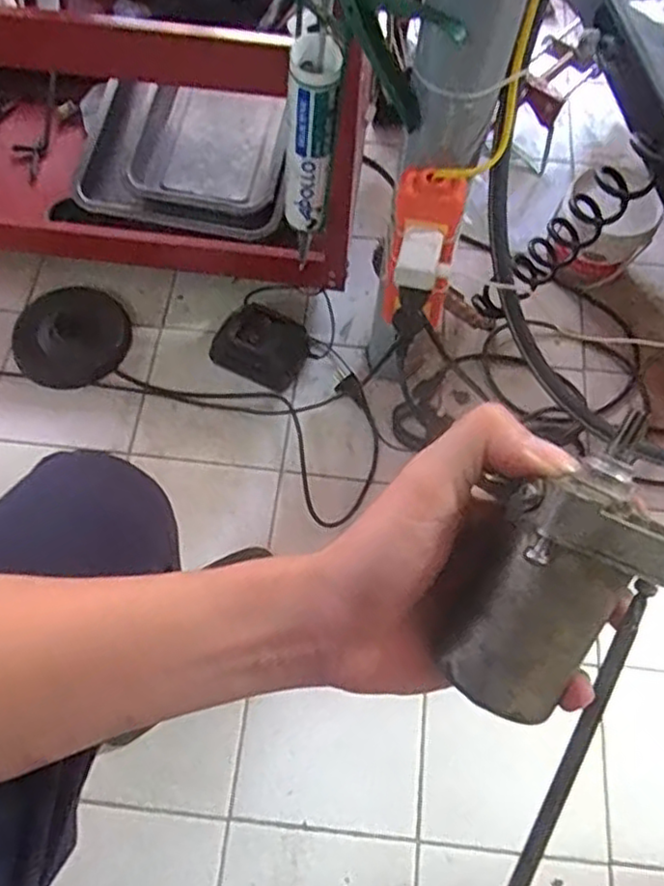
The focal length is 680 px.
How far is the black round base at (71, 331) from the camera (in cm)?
96.0
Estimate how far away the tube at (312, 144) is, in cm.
71.9
